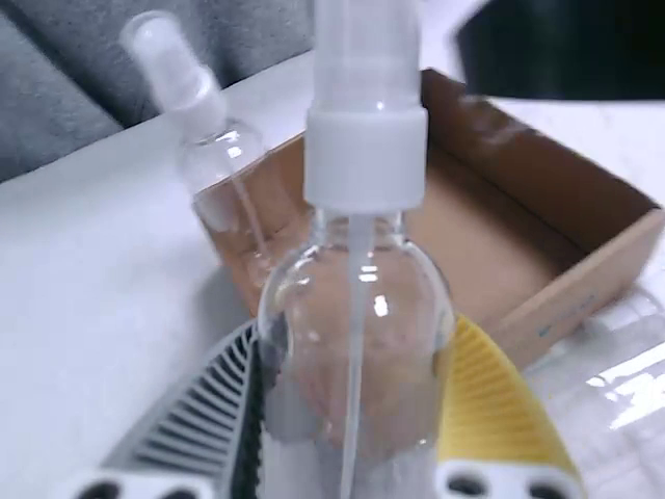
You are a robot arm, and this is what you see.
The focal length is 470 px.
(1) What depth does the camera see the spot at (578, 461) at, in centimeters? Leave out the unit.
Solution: 18.6
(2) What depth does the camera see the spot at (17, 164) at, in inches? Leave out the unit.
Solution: 15.7
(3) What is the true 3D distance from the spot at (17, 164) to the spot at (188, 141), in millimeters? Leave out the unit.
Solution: 305
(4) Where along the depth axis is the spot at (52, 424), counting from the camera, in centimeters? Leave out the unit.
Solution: 26.0
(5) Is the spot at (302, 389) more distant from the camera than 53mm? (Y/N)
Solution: Y
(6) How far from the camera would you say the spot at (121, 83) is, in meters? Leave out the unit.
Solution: 0.375
